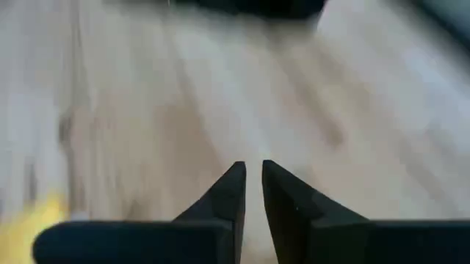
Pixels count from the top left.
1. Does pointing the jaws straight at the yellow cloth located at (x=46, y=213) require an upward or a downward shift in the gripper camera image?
down
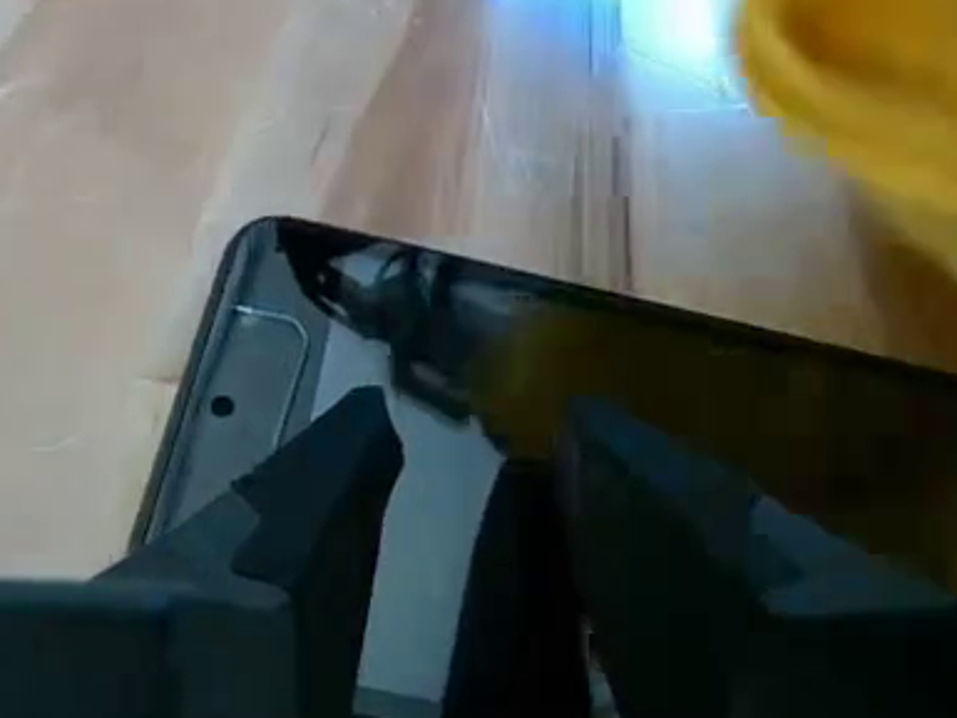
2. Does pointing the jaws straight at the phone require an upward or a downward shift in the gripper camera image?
down
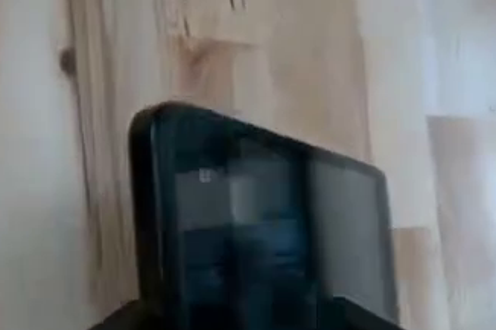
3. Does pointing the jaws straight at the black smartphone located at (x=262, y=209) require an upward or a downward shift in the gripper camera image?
up
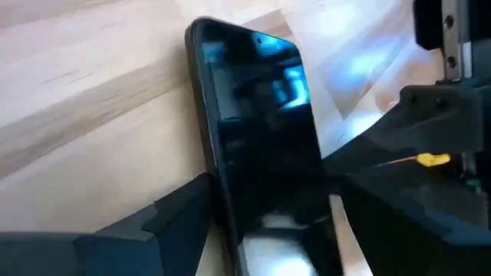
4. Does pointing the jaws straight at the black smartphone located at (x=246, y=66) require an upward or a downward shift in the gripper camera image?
up
